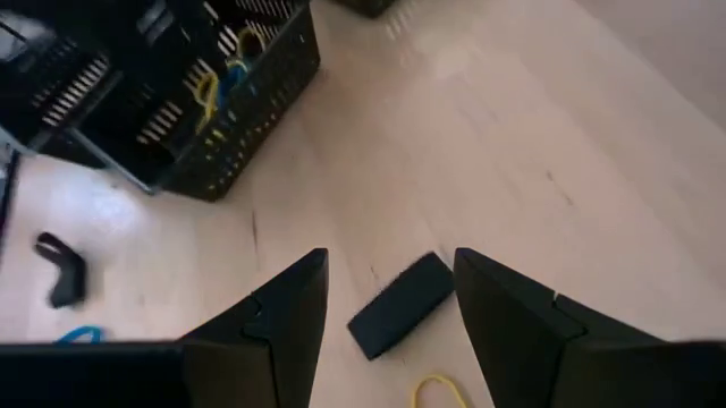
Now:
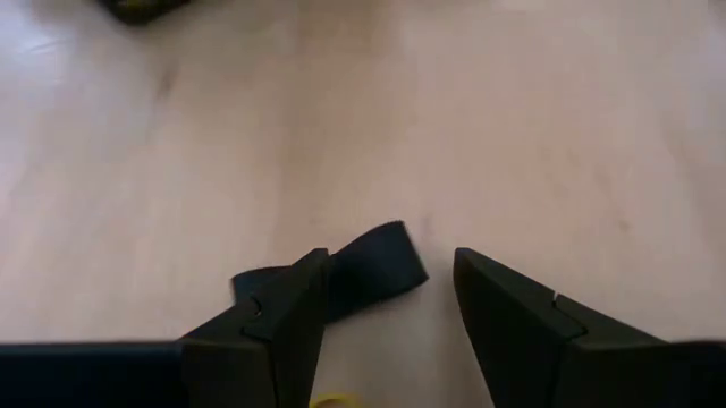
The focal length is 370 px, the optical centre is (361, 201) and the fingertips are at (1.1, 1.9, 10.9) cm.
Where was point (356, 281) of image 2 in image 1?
[403, 301]
